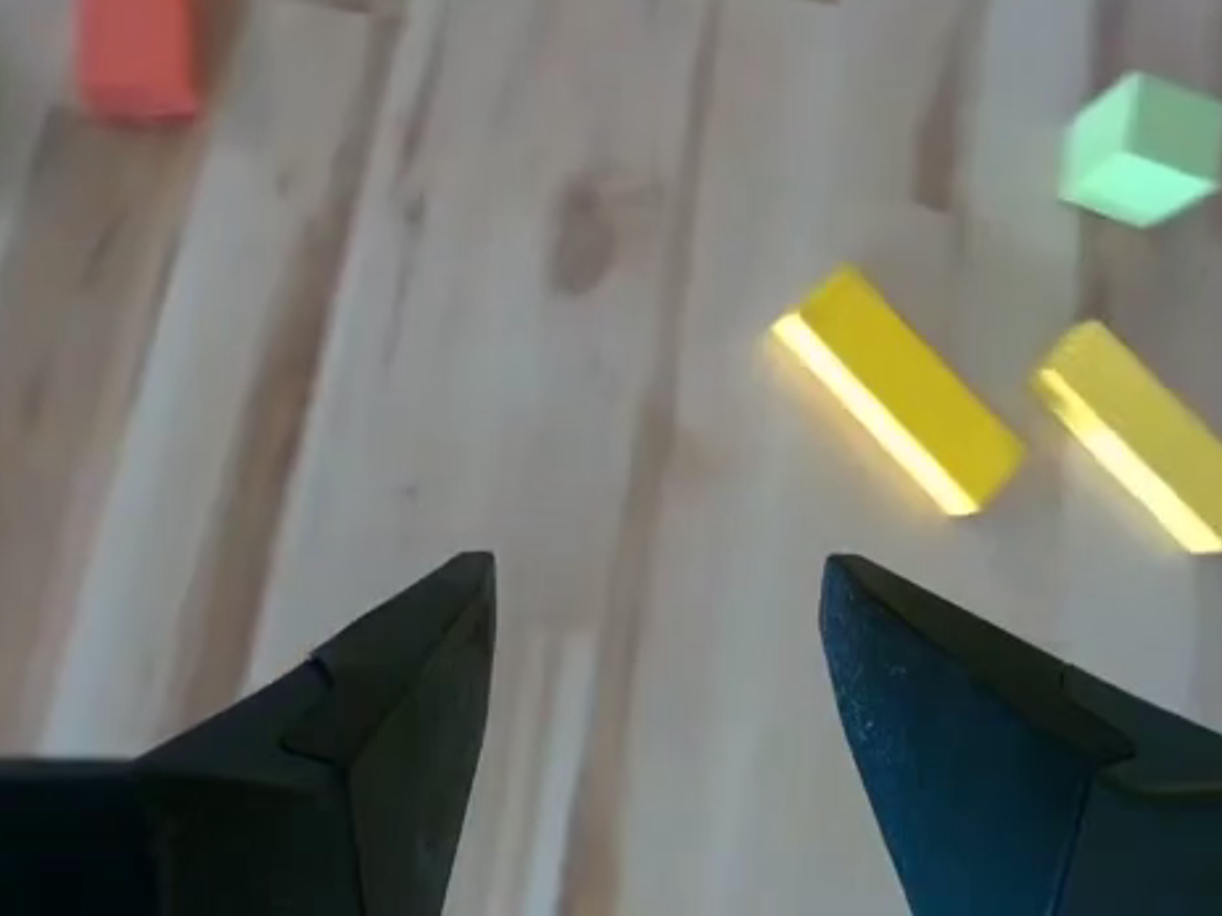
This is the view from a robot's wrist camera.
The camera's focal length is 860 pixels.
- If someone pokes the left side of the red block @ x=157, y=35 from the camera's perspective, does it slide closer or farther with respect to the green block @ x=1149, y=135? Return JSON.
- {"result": "closer"}
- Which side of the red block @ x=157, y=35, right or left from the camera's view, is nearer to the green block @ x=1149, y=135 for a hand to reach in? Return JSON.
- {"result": "right"}
